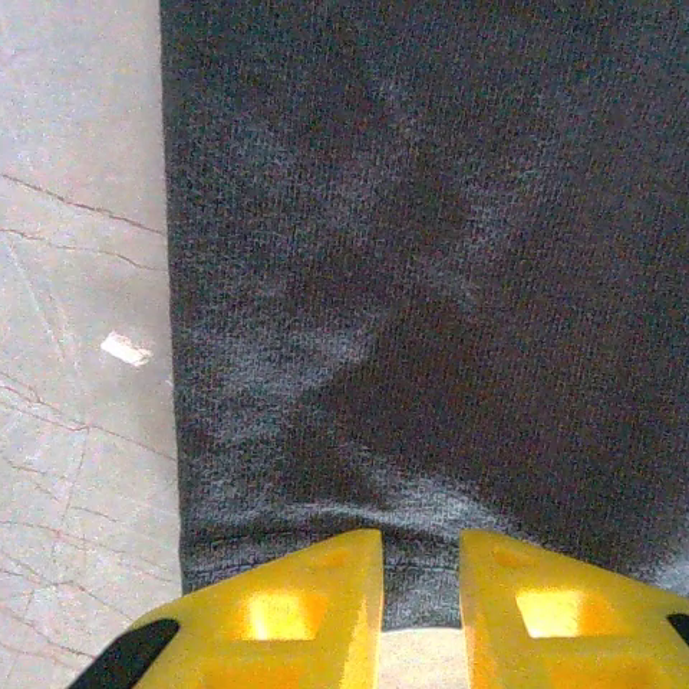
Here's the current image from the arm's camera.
> Where should a robot be, left or right of the small white fleck seen at x=125, y=348, to push it away from the side edge of the picture it's nearest?
Left.
> Suppose the planner mirrors the frame horizontally. Which side, left or right, holds the black t-shirt seen at x=540, y=287?
Left.
